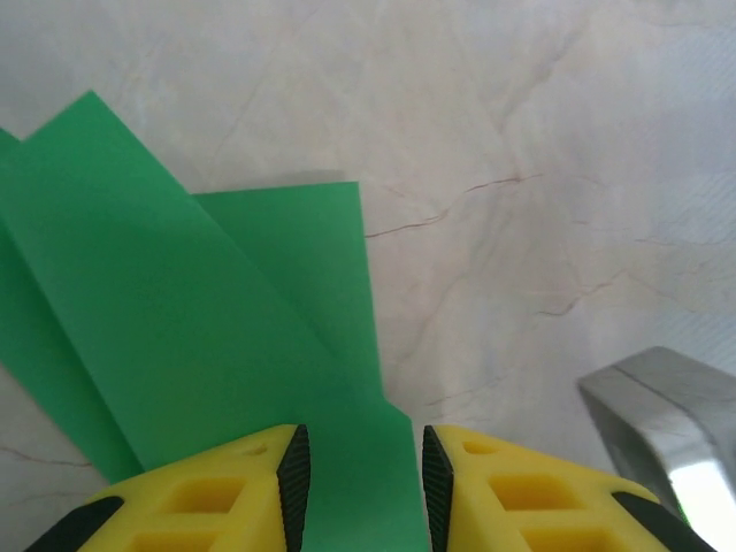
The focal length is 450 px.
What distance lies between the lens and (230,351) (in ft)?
0.273

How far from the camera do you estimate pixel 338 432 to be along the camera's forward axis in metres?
0.100

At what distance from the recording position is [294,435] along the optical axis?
8.2 cm

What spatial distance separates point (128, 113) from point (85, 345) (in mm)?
39

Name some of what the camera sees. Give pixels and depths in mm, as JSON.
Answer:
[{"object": "paper", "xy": [207, 311], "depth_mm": 80}]

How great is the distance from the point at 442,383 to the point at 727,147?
0.270 m

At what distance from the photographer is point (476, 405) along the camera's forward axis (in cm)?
13.4

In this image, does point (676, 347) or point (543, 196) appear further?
point (676, 347)

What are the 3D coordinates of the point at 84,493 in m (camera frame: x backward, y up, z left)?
(-0.074, -0.036, 0.046)

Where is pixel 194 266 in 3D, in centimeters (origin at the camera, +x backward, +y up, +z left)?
(-7.7, 0.2, 2.9)

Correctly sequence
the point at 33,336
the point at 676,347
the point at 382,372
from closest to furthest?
the point at 33,336 < the point at 382,372 < the point at 676,347

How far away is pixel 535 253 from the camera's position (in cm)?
15.0

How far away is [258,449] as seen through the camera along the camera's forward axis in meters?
0.078

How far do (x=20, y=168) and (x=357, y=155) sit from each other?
6.4 centimetres

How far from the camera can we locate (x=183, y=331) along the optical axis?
7.8 centimetres

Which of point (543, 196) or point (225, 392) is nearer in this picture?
point (225, 392)

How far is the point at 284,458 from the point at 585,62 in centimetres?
17.4

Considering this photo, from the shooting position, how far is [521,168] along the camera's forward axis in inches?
5.68
